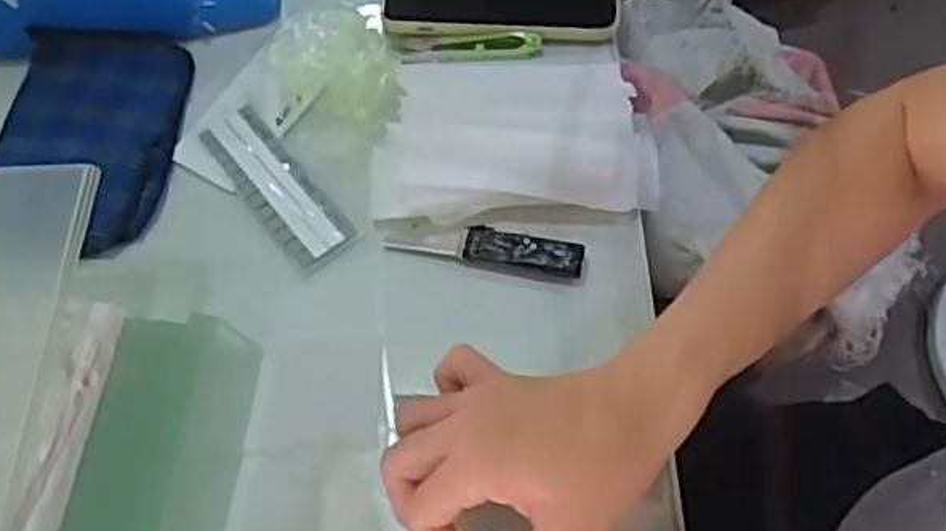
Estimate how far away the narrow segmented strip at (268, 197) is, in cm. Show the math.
Opposite edges: (219, 118), (333, 255)
True size across the line of sight ~ 11.1 cm
Size in the image = sqrt((333 - 219)**2 + (255 - 118)**2) = 178 px
Focal length ~ 920 px
Depth = focal length * true size / size in the image = 920 * 11.1 / 178 = 57.4 cm
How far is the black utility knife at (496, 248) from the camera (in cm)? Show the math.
Opposite edges: (389, 228), (584, 265)
True size across the line of sight ~ 11.6 cm
Size in the image = sqrt((584 - 389)**2 + (265 - 228)**2) = 198 px
Depth = focal length * true size / size in the image = 920 * 11.6 / 198 = 53.9 cm
